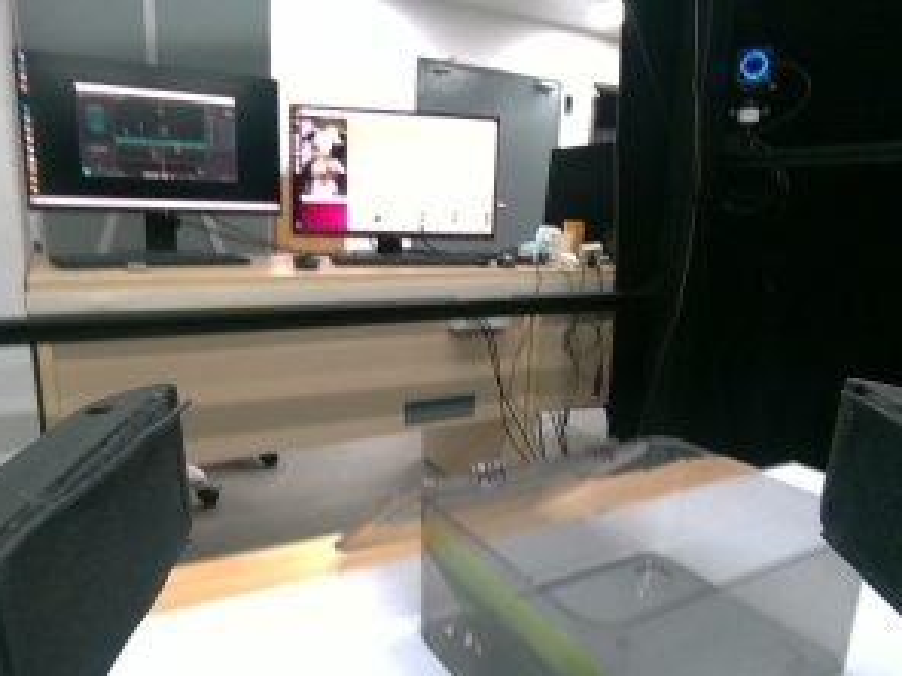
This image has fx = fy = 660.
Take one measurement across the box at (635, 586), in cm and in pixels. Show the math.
Physical size ≈ 25.2 cm
Endpoints: (422, 586), (857, 586)
Size in pixels = 857 - 422 = 435 px
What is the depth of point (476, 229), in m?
1.976
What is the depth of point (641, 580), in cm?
49.4
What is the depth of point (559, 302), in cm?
142.6
